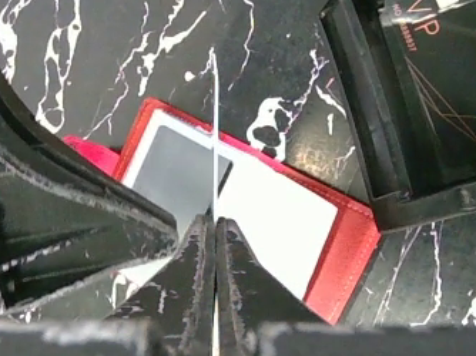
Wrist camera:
how far r the fingers from the open card holder at (x=348, y=255)
Answer in millimetres. No need to be exact.
Answer:
That's about 146 mm.
